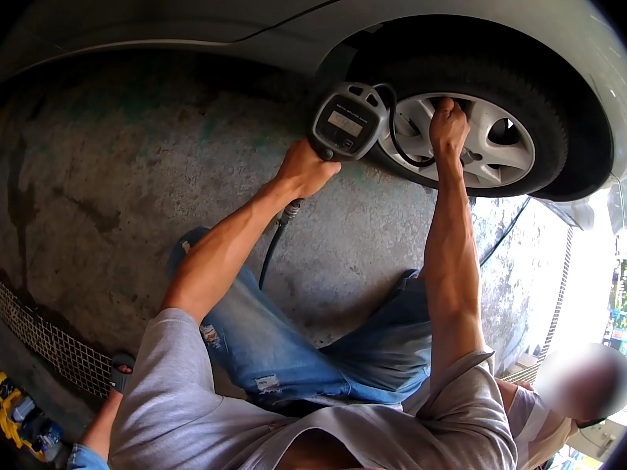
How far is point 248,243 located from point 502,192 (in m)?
0.704

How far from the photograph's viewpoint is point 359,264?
0.744 m

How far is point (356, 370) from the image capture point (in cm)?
41.2

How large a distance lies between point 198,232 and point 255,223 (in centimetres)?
13.3

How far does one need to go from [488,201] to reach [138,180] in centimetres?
135.9

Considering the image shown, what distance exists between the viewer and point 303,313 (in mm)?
710

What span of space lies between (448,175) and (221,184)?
0.570 metres

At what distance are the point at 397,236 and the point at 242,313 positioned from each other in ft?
1.882

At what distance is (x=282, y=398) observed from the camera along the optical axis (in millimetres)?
350

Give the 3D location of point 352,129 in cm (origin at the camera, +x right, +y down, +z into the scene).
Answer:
(5.5, -15.0, 31.4)

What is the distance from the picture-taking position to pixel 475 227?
862 millimetres

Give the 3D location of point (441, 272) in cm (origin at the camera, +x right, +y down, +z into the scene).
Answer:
(18.3, 5.3, 30.5)

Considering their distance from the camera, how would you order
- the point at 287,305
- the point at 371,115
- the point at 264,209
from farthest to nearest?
the point at 287,305
the point at 264,209
the point at 371,115

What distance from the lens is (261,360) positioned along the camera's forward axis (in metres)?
0.364

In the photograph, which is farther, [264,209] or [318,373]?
[318,373]

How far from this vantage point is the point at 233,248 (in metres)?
0.323

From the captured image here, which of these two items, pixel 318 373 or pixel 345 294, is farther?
pixel 345 294

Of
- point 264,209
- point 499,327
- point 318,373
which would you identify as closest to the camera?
point 264,209

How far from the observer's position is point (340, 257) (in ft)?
2.384

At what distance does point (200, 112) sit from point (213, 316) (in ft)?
1.940

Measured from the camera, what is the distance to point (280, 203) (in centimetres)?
35.7

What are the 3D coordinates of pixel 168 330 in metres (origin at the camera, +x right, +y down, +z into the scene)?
(-0.168, 0.110, 0.227)
